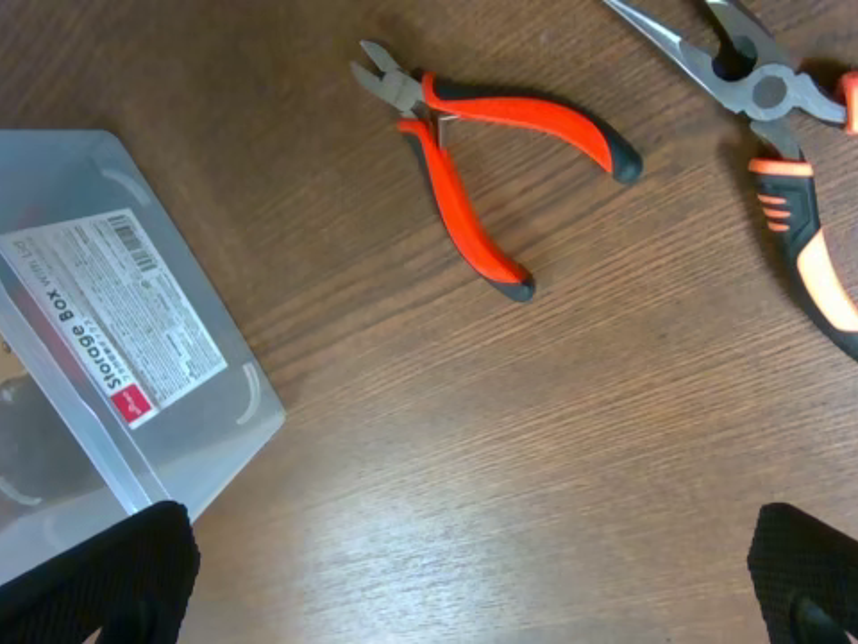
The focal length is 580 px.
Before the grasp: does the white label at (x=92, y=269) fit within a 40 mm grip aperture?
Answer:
no
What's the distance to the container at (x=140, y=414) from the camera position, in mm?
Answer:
That's 216 mm.
